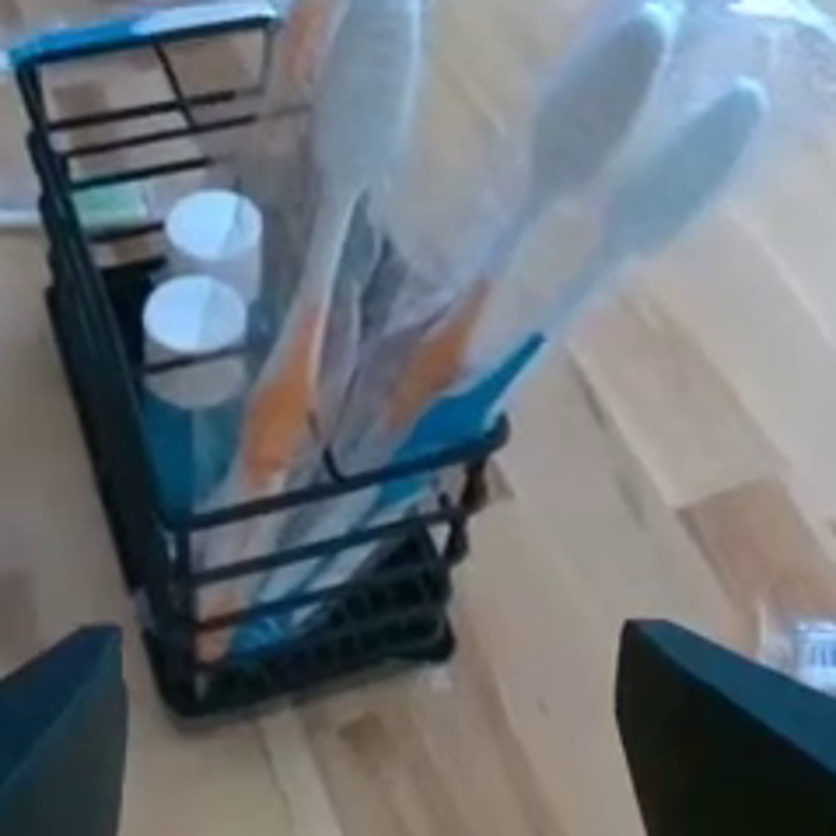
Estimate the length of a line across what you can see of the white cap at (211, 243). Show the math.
Physical size ≈ 2.1 cm
Edges: (169, 243), (260, 243)
Size in the image = 260 - 169 = 91 px
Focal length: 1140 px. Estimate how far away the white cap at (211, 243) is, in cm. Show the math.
Distance from the camera = focal length × physical size / size in the image = 1140 × 2.1 / 91 = 26.3 cm
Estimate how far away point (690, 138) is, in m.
0.179
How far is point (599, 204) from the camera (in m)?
0.188
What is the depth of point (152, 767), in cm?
28.9
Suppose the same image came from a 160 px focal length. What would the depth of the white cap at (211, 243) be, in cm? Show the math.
Distance from the camera = focal length × physical size / size in the image = 160 × 2.1 / 91 = 3.7 cm
